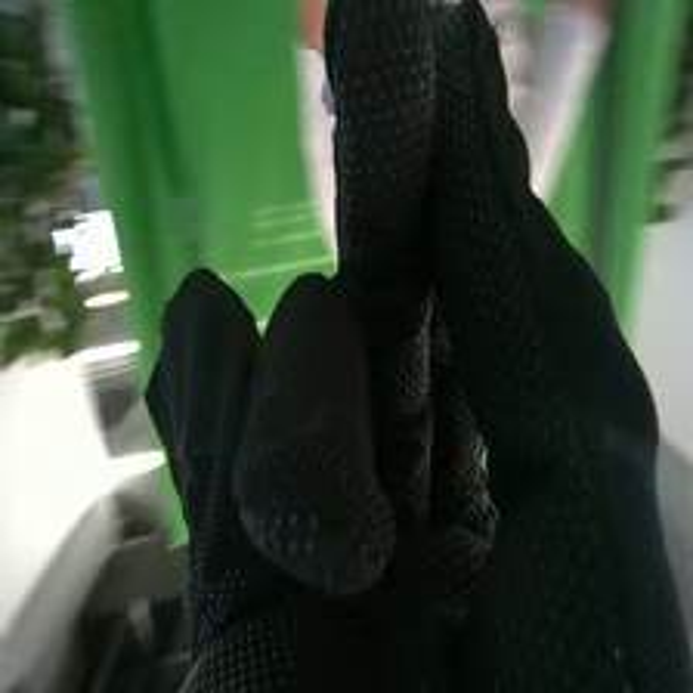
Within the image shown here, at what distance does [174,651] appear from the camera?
188.6cm

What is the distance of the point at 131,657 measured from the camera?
1.911 m
